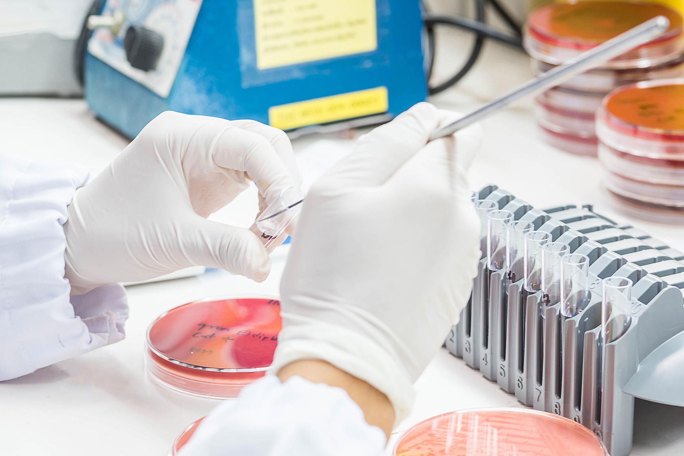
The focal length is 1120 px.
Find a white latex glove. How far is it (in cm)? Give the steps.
Pixel: (385, 256)
Edges: (347, 371), (431, 106)
Size in the image = √((431 - 347)² + (371 - 106)²) = 278 px
Actual size ≈ 13.5 cm
Distance = focal length × actual size / size in the image = 1120 × 13.5 / 278 = 54.4 cm
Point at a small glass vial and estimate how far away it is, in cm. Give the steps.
Pixel: (278, 218)
Edges: (262, 243), (298, 188)
Size in the image = √((298 - 262)² + (243 - 188)²) = 66 px
Actual size ≈ 3.7 cm
Distance = focal length × actual size / size in the image = 1120 × 3.7 / 66 = 62.8 cm
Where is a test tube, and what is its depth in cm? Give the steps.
Pixel: (615, 307)
Edges: (611, 341), (619, 277)
Size in the image = √((619 - 611)² + (341 - 277)²) = 64 px
Actual size ≈ 3.3 cm
Distance = focal length × actual size / size in the image = 1120 × 3.3 / 64 = 57.8 cm
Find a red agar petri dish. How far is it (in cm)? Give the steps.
Pixel: (214, 345)
Edges: (147, 364), (280, 325)
Size in the image = √((280 - 147)² + (364 - 325)²) = 139 px
Actual size ≈ 8.3 cm
Distance = focal length × actual size / size in the image = 1120 × 8.3 / 139 = 66.9 cm
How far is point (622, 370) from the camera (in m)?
0.571
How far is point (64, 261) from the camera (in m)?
0.650
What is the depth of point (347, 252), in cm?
54.1
